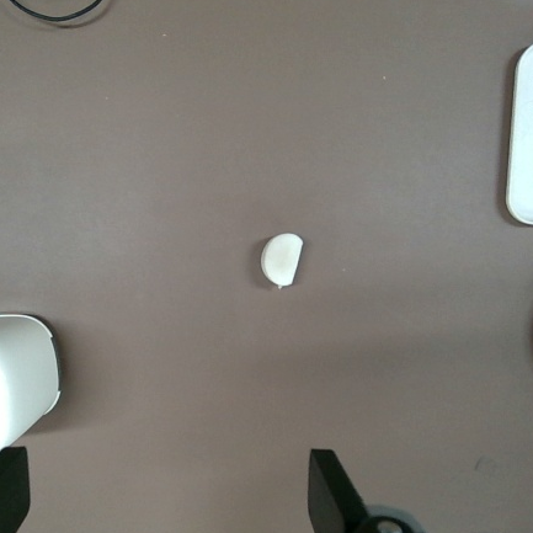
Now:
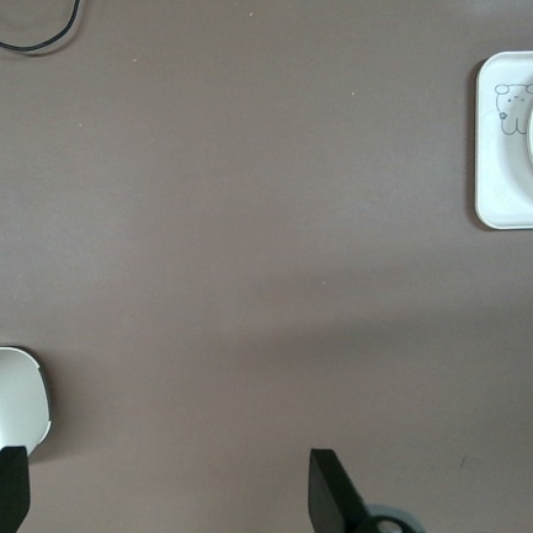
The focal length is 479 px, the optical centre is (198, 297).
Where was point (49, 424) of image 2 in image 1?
[59, 393]
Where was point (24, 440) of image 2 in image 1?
[31, 408]
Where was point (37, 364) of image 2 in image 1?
[50, 334]
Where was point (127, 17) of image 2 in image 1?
out of view
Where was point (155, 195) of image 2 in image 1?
[177, 171]
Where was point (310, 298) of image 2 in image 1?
[328, 285]
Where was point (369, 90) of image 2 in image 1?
[402, 75]
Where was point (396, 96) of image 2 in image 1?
[430, 82]
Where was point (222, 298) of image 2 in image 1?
[238, 279]
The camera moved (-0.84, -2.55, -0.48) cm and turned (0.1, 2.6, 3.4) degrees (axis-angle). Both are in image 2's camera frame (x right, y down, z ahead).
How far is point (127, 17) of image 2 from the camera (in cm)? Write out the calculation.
Same point in image 1: out of view, so can't triangulate
Depth by eye ≈ 58.3 cm
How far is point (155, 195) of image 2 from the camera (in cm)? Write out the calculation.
Same point in image 1: (177, 171)
Lens distortion: small
With the camera's turn undone = (177, 171) rotated by (-0.1, -2.6, -3.4) degrees = (148, 174)
Shift in y = 174 - 195 = -21 px
Pixels from centre = 174 - 297 = -123 px
Depth = (focal length · move down - pixels from centre · move ahead) / shift = (479 · (-2.55) - (-123) · (-0.48)) / (-21) = (-1221.45 - 59.04) / (-21) = -1280.49 / (-21) = 61.0 cm
